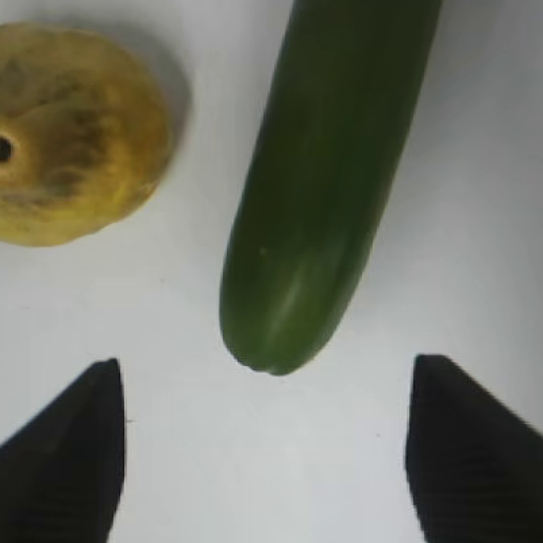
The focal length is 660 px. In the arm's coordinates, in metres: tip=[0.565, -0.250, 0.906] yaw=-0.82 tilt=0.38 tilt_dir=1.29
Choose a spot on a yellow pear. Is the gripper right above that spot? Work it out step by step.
Yellow pear: pixel (46, 124)
Where the gripper would land: (309, 326)
Error right in the picture ≈ -0.059 m
Error up in the picture ≈ 0.054 m
Picture right, in the arm's axes = (cos(yaw), sin(yaw)) = (cos(-0.82), sin(-0.82)) = (0.682, -0.731)
Picture up, in the arm's axes = (-sin(yaw), cos(yaw)) = (0.731, 0.682)
Move = error right * picture right + error up * picture up = -0.059 * (0.682, -0.731) + 0.054 * (0.731, 0.682) = (-0.001, 0.080) m
Goal = tip + move = (0.565, -0.250) + (-0.001, 0.080) = (0.564, -0.170) m
Distance to move = sqrt((-0.001)^2 + 0.080^2) = 0.080 m
Lined up (within 0.02 m)? 0.080 >= 0.02, so no
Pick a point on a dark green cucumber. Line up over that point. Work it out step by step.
Dark green cucumber: pixel (362, 27)
Where the gripper would land: (309, 326)
Error right in the picture ≈ 0.014 m
Error up in the picture ≈ 0.083 m
Picture right, in the arm's axes = (cos(yaw), sin(yaw)) = (cos(-0.82), sin(-0.82)) = (0.682, -0.731)
Picture up, in the arm's axes = (-sin(yaw), cos(yaw)) = (0.731, 0.682)
Move = error right * picture right + error up * picture up = 0.014 * (0.682, -0.731) + 0.083 * (0.731, 0.682) = (0.070, 0.046) m
Goal = tip + move = (0.565, -0.250) + (0.070, 0.046) = (0.635, -0.204) m
Distance to move = sqrt(0.070^2 + 0.046^2) = 0.084 m
Lined up before the move (within 0.02 m)? 0.084 >= 0.02, so no
